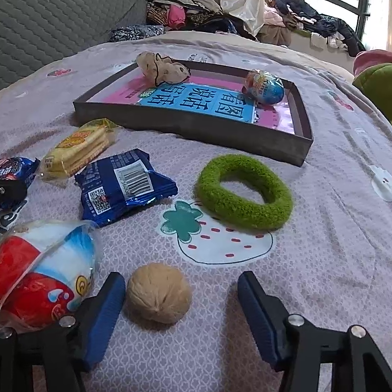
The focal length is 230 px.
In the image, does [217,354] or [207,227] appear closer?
[217,354]

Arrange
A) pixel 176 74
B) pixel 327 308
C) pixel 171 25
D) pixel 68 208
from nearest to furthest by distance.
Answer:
pixel 327 308
pixel 68 208
pixel 176 74
pixel 171 25

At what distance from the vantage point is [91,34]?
0.854 meters

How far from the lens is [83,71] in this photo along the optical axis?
447 millimetres

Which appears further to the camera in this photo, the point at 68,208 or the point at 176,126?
the point at 176,126

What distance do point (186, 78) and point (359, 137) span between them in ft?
1.059

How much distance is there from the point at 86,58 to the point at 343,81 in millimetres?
816

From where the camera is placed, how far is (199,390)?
3.03 inches

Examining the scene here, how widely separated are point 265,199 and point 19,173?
0.227 metres

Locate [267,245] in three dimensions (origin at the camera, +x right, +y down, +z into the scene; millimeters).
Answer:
(48, 32, 143)

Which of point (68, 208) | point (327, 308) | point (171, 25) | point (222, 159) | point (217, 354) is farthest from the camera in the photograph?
point (171, 25)

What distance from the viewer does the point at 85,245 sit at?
0.330ft

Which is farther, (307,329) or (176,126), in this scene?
(176,126)

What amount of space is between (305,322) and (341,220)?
5.54 inches

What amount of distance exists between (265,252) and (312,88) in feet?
1.623

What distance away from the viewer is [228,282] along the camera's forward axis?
0.400 feet

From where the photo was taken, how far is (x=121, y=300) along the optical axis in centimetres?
10.0

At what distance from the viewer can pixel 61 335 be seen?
0.056m

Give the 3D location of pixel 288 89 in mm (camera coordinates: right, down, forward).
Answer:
(176, -204, 373)

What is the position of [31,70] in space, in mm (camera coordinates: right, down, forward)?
(-608, -505, 596)

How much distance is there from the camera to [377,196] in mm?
205

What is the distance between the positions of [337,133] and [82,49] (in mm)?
1113

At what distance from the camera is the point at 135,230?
0.469 ft
